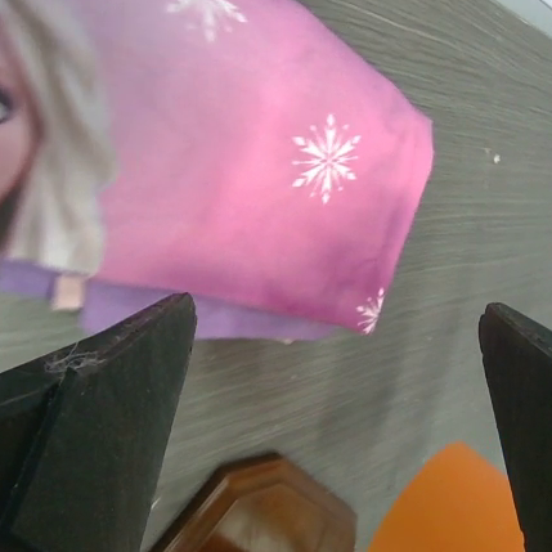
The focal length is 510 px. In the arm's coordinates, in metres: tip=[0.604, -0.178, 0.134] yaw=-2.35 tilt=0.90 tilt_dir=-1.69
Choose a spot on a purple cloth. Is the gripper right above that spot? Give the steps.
Purple cloth: pixel (108, 301)
Spot straight below the gripper: (188, 229)
Offset right in the image ≈ -0.030 m
Offset up in the image ≈ -0.028 m
Image right, in the arm's axes = (cos(yaw), sin(yaw)) = (cos(-2.35), sin(-2.35)) = (-0.703, -0.711)
Image up, in the arm's axes = (-sin(yaw), cos(yaw)) = (0.711, -0.703)
Move = offset right × image right + offset up × image up = -0.030 × (-0.703, -0.711) + (-0.028) × (0.711, -0.703) = (0.001, 0.041) m
Target = tip + move = (0.604, -0.178) + (0.001, 0.041) = (0.605, -0.137) m
Distance to move = √(0.001² + 0.041²) = 0.041 m
Lined up (within 0.02 m)? 0.041 ≥ 0.02, so no
